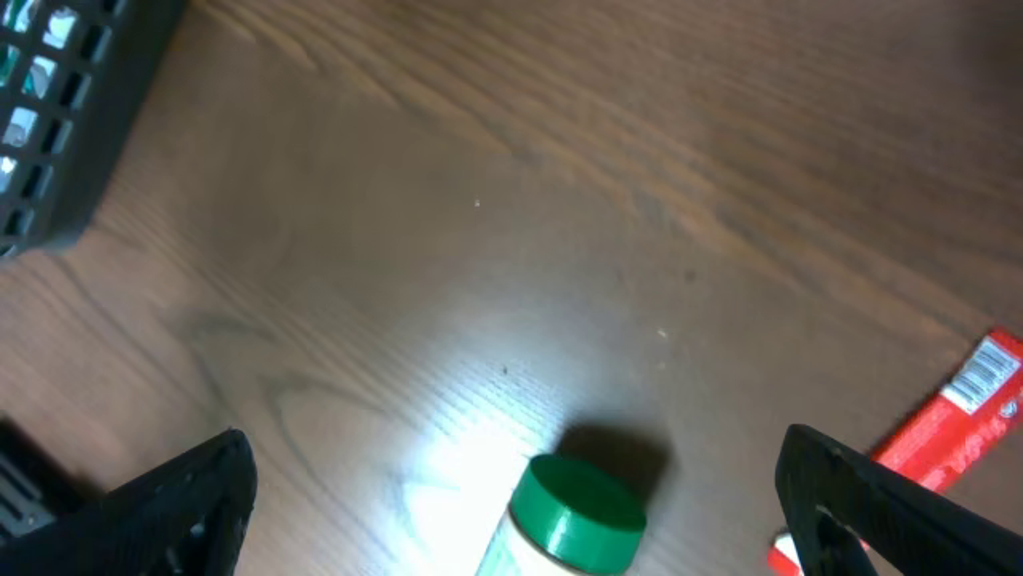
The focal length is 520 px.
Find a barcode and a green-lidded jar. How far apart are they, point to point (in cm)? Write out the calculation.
Barcode: at (993, 365), depth ≈ 23.7 cm
Green-lidded jar: at (573, 522), depth ≈ 23.5 cm
Offset across the image ≈ 20.6 cm
Depth offset = 23.7 - 23.5 = 0.2 cm
Straight-line distance = sqrt(offset across the image^2 + depth offset^2) = sqrt(20.6^2 + 0.2^2) = 20.6 cm
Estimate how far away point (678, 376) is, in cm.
28.5
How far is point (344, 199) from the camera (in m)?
0.355
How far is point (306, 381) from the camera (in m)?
0.359
